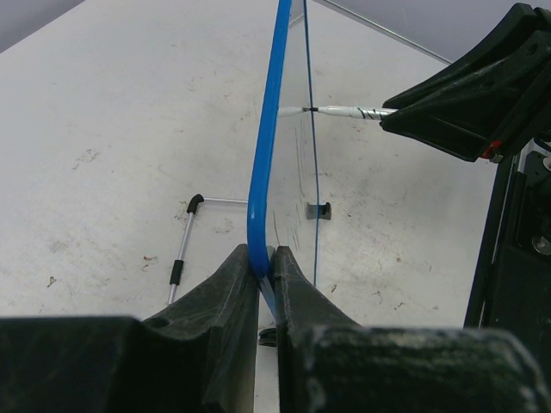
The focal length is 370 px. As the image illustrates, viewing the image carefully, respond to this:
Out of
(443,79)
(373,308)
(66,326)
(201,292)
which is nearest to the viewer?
(66,326)

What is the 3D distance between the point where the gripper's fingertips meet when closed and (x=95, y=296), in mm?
298

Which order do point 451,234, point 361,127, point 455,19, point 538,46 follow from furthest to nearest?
point 455,19
point 361,127
point 451,234
point 538,46

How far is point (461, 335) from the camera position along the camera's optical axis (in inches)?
1.32

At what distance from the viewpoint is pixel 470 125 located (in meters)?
0.282

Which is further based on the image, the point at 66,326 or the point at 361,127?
the point at 361,127

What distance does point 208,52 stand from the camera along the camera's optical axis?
585 mm

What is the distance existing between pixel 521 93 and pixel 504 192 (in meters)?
0.347

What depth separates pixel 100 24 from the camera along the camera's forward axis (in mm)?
576

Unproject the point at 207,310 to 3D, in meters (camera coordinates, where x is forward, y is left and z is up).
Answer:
(0.082, 0.015, -0.023)

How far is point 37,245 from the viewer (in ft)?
1.284

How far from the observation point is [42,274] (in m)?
0.378

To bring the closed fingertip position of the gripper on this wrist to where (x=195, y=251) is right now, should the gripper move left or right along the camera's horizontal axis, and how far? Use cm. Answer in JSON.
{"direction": "left", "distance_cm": 8.6}

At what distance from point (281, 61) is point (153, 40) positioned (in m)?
0.517

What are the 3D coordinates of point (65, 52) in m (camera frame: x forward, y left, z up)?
(0.534, 0.302, 0.220)

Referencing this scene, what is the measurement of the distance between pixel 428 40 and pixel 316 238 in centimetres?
54.3

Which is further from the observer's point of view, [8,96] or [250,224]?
[8,96]

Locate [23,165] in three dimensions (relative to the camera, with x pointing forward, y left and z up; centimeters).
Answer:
(43.5, 29.5, 4.8)

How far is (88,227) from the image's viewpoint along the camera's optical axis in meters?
0.411

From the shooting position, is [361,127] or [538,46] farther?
[361,127]

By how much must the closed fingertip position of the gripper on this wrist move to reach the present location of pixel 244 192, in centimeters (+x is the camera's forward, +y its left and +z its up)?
(32.0, 3.4, 3.6)

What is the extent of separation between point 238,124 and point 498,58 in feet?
1.083

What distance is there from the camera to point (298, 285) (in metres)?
0.099

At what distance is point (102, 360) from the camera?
0.106ft

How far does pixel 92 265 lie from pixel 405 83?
0.553 metres

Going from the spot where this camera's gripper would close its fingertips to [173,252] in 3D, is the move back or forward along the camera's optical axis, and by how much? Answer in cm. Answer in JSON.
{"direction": "forward", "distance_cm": 26.4}

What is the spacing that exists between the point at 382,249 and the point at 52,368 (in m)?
0.457
